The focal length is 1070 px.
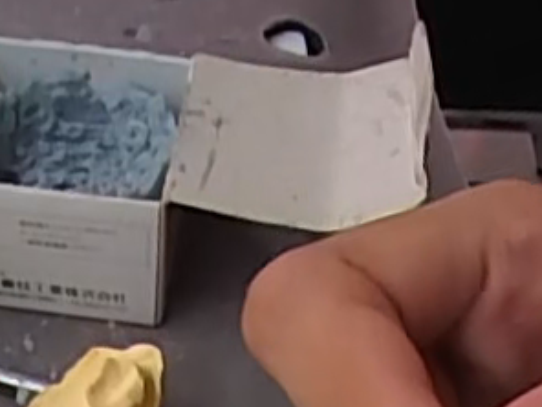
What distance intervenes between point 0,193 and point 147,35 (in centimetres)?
12.1

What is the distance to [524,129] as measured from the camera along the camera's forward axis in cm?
99.5

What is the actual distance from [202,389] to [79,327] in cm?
3.1

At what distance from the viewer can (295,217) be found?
214 mm

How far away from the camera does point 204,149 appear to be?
226 millimetres

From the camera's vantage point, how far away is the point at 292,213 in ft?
0.703

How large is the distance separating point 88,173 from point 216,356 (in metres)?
0.057

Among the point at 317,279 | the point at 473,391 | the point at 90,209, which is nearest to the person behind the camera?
the point at 317,279

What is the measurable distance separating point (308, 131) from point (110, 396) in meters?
0.076

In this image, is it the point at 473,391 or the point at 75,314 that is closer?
the point at 473,391

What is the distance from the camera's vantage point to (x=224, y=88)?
0.242 metres

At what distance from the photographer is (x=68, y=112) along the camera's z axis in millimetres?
257

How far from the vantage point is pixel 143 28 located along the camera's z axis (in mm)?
324

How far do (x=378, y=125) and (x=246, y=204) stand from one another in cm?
3.8

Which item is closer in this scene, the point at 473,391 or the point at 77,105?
the point at 473,391

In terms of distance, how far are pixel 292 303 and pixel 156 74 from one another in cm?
13.1

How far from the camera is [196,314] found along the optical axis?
23.6cm

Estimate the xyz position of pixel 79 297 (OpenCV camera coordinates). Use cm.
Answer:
(-4.1, 2.0, 22.8)

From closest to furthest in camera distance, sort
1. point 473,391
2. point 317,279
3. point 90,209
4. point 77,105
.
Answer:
point 317,279
point 473,391
point 90,209
point 77,105

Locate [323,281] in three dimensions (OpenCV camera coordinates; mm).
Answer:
(6, 9, 129)

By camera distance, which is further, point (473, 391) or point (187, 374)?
point (187, 374)

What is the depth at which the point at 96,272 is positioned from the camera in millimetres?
222

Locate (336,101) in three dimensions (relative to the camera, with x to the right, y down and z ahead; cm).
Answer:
(1.5, -2.3, 24.3)
